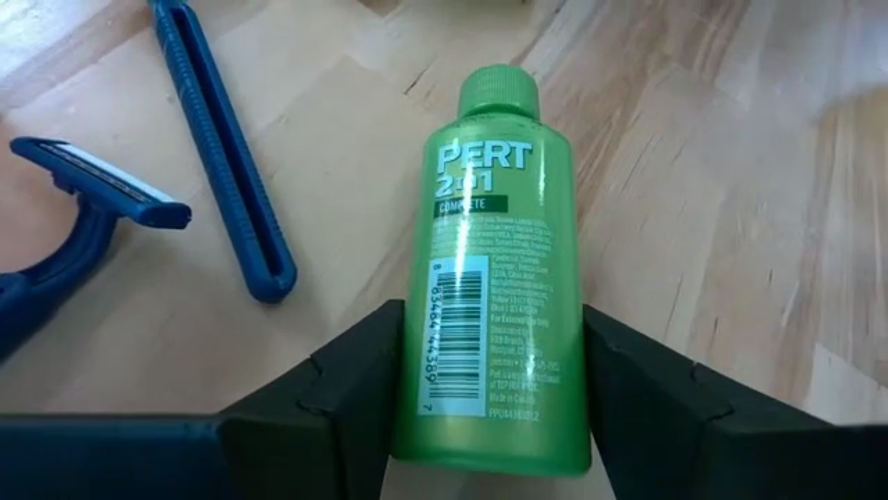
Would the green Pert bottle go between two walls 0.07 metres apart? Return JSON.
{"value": true}
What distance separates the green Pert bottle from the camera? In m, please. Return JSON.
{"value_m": 0.087}
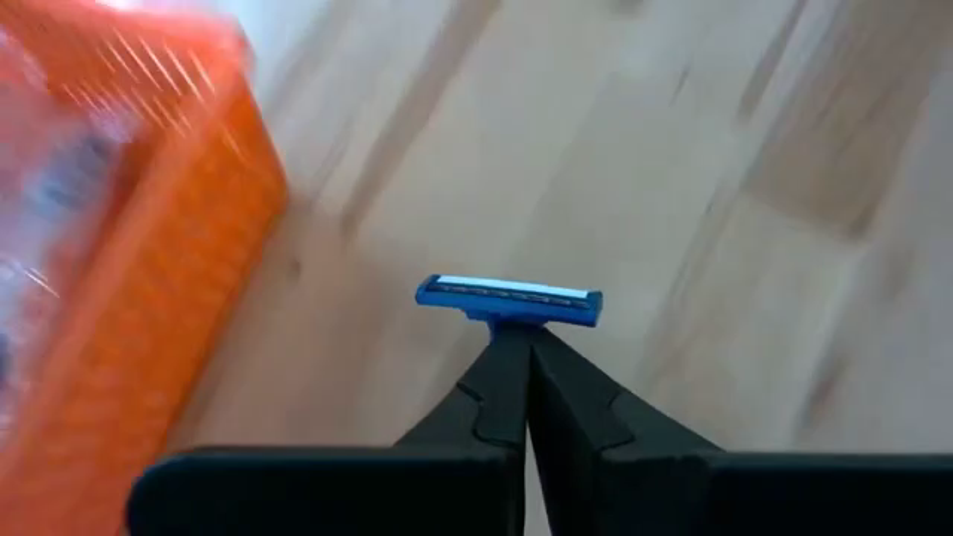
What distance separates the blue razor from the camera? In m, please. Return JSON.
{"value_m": 0.099}
